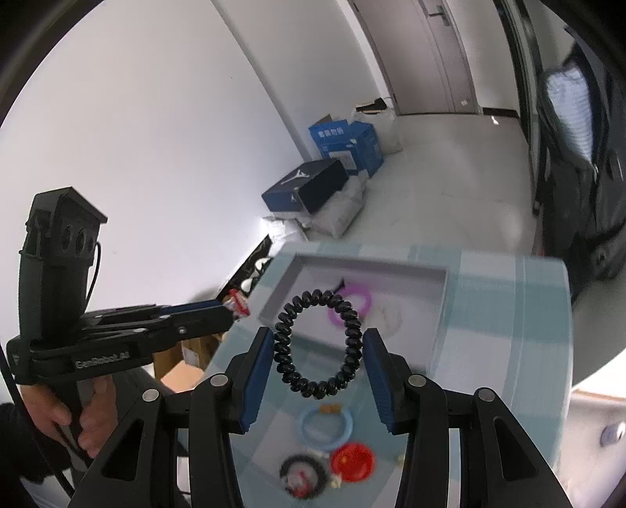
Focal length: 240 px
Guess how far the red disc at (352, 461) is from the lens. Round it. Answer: 17 centimeters
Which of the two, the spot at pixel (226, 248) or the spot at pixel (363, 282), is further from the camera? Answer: The spot at pixel (226, 248)
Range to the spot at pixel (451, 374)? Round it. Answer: 19 centimeters
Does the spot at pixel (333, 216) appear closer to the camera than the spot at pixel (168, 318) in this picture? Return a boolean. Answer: False
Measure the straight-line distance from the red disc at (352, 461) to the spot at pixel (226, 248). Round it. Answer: 101 centimeters
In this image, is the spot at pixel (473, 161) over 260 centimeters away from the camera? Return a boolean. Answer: False
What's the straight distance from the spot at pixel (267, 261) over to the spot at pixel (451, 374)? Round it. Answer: 94 centimeters
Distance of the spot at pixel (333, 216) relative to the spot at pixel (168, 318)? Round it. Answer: 92 centimeters
